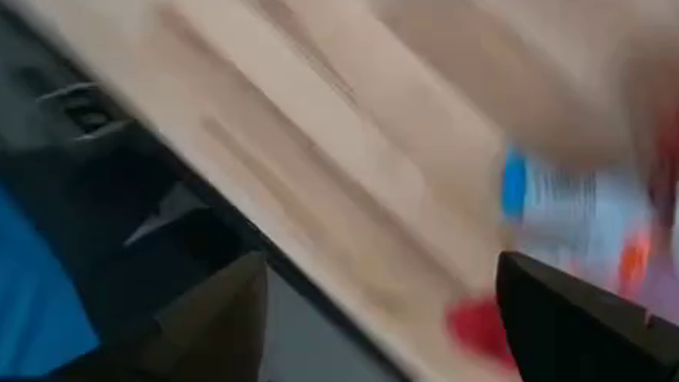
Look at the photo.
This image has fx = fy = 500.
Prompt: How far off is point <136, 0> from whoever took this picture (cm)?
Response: 34.2 cm

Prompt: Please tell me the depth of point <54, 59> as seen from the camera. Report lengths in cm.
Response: 39.7 cm

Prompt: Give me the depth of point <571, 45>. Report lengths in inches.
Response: 9.5 in

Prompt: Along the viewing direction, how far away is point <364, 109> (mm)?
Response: 305 mm

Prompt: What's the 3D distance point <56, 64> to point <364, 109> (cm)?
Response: 26.4 cm

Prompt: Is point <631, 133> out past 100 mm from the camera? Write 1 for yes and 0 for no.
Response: 1

